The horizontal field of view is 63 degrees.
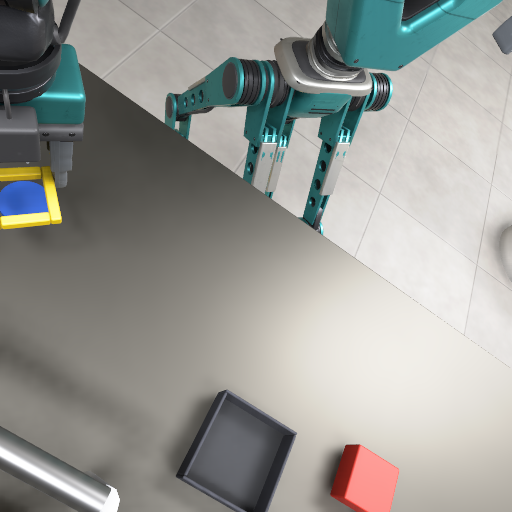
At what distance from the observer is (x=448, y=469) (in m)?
0.506

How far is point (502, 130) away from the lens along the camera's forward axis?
2628 millimetres

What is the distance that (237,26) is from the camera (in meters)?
1.999

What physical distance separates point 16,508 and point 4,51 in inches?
13.11

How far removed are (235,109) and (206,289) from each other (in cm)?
147.2

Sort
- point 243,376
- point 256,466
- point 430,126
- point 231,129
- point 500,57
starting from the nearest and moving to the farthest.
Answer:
point 256,466 < point 243,376 < point 231,129 < point 430,126 < point 500,57

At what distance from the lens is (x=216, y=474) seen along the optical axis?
15.67 inches

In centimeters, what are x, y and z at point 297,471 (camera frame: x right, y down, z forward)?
(4.3, 22.2, 43.3)

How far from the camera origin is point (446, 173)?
221.5cm

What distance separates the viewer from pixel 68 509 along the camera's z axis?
0.346 m

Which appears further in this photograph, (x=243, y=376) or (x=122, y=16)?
(x=122, y=16)

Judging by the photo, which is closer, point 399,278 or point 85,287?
point 85,287

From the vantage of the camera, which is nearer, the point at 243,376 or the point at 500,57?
the point at 243,376

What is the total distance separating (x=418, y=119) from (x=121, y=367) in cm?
232.2

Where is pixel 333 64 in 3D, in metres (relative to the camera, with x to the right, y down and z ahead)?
(0.141, -0.349, 0.764)

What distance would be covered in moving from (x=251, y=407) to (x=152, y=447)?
99 millimetres

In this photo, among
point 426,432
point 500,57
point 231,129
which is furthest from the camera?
point 500,57

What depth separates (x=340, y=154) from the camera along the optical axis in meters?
0.987

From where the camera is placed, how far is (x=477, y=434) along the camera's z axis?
0.544 metres

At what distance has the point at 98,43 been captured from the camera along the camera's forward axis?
1630 mm

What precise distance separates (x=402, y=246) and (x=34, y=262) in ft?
5.576

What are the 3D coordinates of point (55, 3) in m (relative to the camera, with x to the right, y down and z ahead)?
(-0.775, -0.976, 1.622)

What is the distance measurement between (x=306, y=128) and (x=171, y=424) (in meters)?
1.716
